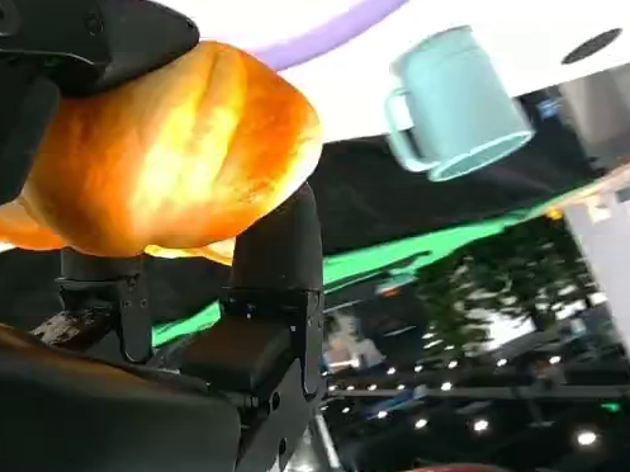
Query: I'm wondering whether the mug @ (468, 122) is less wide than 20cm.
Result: yes
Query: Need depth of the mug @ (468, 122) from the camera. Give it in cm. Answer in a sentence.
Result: As far as I can tell, the mug @ (468, 122) is 35.8cm from the camera.
